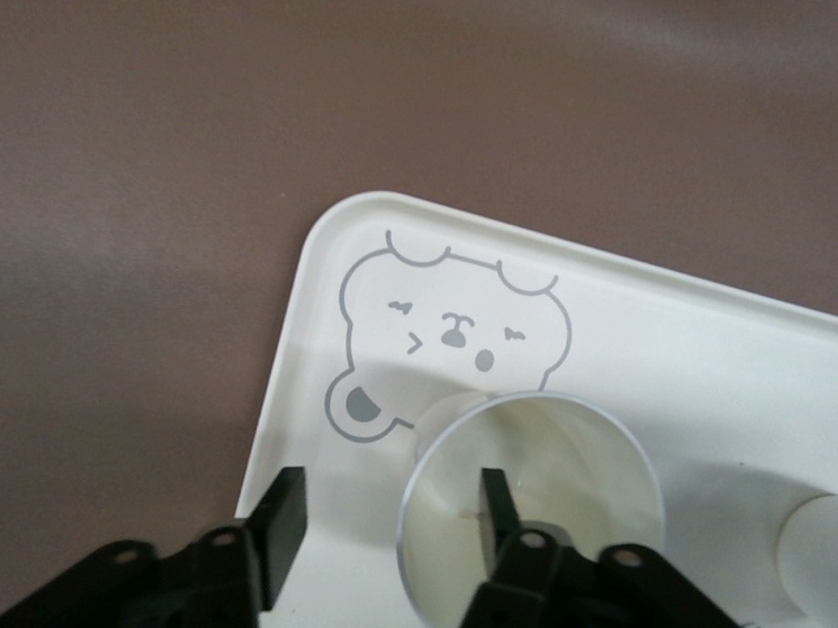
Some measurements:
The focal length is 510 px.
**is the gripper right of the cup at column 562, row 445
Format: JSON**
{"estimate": false}

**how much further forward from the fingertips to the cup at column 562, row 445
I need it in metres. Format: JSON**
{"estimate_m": 0.044}

